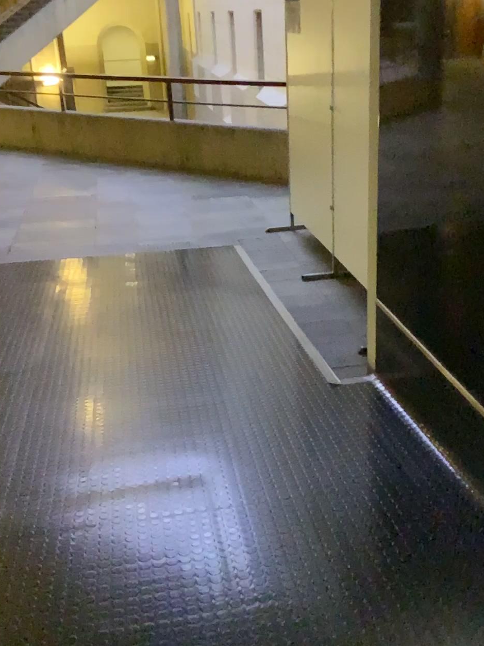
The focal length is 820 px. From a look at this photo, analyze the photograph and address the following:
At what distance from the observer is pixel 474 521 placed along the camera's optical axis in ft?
7.33

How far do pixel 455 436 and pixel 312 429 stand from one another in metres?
0.54

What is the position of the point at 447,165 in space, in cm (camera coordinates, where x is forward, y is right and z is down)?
(229, 58, -44)

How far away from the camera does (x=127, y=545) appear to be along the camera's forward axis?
88.9 inches

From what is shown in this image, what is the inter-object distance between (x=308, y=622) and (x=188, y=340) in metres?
2.10

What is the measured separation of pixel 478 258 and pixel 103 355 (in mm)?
1958

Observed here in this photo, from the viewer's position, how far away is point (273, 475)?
2.58 m

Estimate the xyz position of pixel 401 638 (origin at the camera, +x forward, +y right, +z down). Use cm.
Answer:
(182, 36, 70)

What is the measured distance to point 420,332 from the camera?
2.78 m

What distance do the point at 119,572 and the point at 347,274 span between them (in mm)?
3051

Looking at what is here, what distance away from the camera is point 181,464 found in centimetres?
269

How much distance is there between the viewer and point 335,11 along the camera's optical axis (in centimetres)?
424

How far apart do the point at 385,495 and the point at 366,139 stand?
2471 mm

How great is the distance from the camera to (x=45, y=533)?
2345 mm

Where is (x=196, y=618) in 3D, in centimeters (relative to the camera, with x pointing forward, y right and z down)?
(194, -11, 69)

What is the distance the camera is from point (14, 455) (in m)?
2.81

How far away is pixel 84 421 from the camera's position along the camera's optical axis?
304 cm
